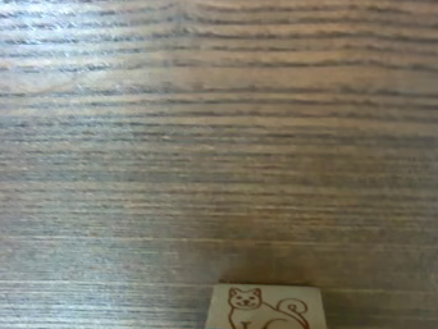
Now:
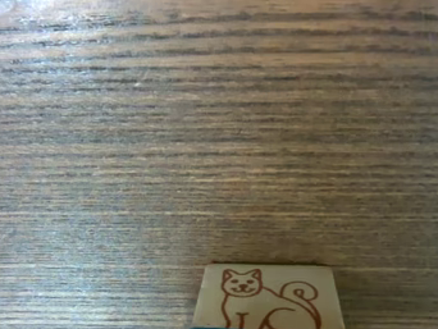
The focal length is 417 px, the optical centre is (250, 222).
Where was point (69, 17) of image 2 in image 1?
[117, 85]
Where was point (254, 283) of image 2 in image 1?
[255, 299]
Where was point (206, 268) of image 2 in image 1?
[215, 286]
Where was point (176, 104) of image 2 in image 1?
[196, 153]
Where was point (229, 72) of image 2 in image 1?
[240, 130]
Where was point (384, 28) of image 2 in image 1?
[360, 101]
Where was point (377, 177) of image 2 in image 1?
[356, 214]
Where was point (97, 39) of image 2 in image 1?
[137, 102]
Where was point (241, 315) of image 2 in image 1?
[244, 324]
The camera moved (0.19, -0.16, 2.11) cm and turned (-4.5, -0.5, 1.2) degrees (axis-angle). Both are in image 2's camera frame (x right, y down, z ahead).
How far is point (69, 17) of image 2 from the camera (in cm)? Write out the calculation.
Match in image 1: (117, 85)
Lens distortion: small
Without the rotation = (117, 85) rotated by (4.5, 0.5, -1.2) degrees = (114, 51)
Shift in x = 114 - 69 = 45 px
Pixels from centre = 114 - 250 = -136 px
Depth = (focal length * move right - pixels from centre * move ahead) / shift = (417 * 0.19 - (-136) * 2.11) / 45 = (79.23 - (-286.96)) / 45 = 366.19 / 45 = 8.1 cm
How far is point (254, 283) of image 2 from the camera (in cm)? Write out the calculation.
Match in image 1: (255, 299)
Lens distortion: small
Without the rotation = (255, 299) rotated by (4.5, 0.5, -1.2) degrees = (260, 265)
Shift in y = 265 - 283 = -18 px
Pixels from centre = 265 - 222 = 43 px
Depth = (focal length * move down - pixels from centre * move ahead) / shift = (417 * (-0.16) - 43 * 2.11) / (-18) = (-66.72 - 90.73) / (-18) = -157.45 / (-18) = 8.7 cm
